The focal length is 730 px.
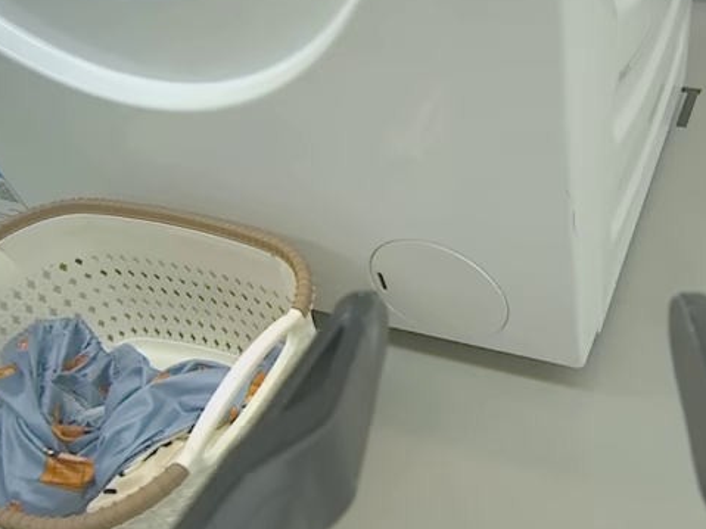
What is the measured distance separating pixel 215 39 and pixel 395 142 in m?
0.140

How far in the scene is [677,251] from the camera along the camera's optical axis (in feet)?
2.080

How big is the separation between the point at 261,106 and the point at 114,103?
128 millimetres

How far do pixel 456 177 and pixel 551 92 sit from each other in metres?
0.092

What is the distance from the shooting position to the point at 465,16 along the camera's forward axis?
1.243 ft

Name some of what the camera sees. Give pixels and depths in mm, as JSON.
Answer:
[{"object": "basket", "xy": [0, 516], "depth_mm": 422}]

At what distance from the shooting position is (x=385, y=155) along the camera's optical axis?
46.9 centimetres

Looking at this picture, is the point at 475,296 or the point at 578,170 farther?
the point at 475,296

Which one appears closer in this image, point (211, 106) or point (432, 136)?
point (432, 136)

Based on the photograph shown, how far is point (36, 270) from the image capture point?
0.642 m

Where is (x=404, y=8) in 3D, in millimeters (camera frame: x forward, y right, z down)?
(394, 28, -137)

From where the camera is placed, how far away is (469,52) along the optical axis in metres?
0.390

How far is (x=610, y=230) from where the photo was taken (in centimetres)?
52.5

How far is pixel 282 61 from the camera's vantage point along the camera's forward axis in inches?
18.89

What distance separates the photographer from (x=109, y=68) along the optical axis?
565mm

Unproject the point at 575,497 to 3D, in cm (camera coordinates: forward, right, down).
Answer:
(48.0, 15.3, 16.4)

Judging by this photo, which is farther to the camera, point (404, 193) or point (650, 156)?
point (650, 156)

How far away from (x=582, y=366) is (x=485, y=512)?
149 millimetres
